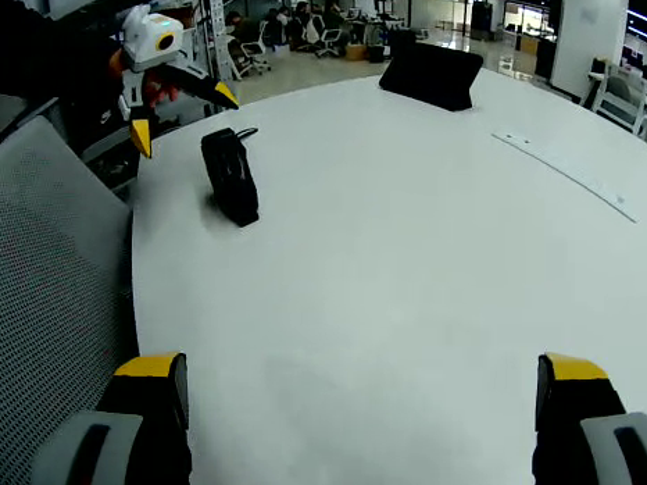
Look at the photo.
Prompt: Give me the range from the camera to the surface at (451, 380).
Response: 0.179 metres

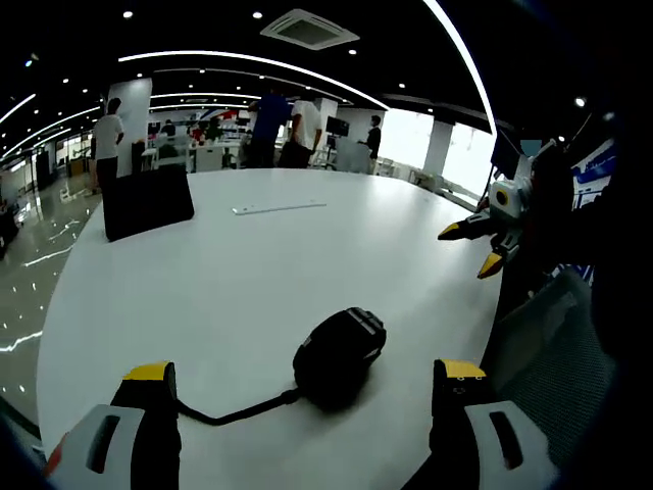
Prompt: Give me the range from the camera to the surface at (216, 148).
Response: 2.686 metres

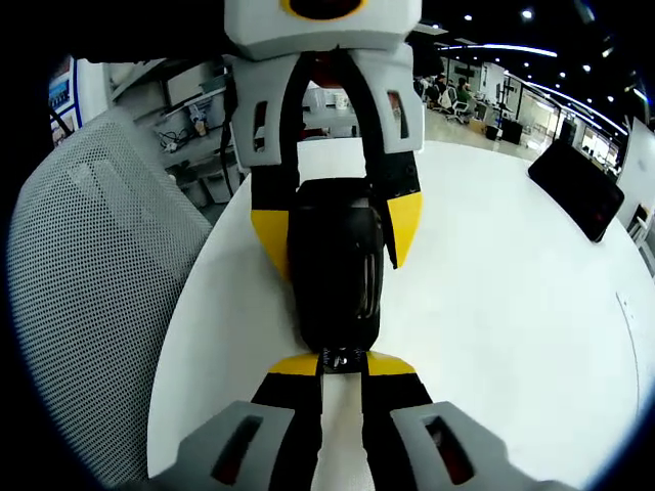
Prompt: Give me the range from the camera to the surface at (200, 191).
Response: 1.352 metres

